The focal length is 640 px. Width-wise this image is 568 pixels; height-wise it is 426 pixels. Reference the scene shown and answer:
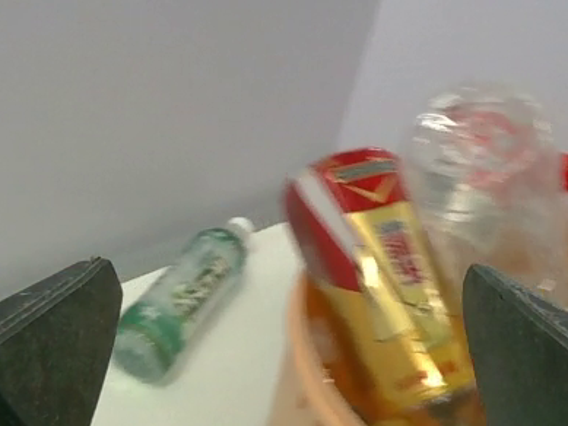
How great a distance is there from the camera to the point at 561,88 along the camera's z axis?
24.55 inches

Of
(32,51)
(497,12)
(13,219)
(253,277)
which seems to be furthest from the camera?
(253,277)

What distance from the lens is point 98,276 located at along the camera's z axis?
0.453ft

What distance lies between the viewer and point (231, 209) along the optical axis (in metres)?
0.796

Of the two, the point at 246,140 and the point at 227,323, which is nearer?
the point at 227,323

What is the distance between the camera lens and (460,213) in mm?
384

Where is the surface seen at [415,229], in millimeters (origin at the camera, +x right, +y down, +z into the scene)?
(70, 9, 335)

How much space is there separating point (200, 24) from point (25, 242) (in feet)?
0.882

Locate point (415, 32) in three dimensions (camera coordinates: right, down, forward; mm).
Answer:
(152, -208, 724)

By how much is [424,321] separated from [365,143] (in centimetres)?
53.1

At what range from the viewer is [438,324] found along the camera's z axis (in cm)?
31.6

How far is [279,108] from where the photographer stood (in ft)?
2.438

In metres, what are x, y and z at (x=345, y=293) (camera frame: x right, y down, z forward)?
(0.032, 0.042, 0.327)

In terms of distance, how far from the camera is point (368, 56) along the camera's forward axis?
78.3cm

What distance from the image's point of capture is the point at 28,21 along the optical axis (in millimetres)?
492

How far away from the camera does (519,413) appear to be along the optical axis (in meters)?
0.106

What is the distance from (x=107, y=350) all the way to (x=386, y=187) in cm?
21.9

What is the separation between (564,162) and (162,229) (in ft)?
1.537

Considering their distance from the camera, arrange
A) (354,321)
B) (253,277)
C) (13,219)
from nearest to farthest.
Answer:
(354,321) < (13,219) < (253,277)

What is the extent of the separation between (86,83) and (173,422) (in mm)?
306

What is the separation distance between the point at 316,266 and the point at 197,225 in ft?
1.449

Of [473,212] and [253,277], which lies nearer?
[473,212]

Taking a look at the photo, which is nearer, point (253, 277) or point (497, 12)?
point (497, 12)
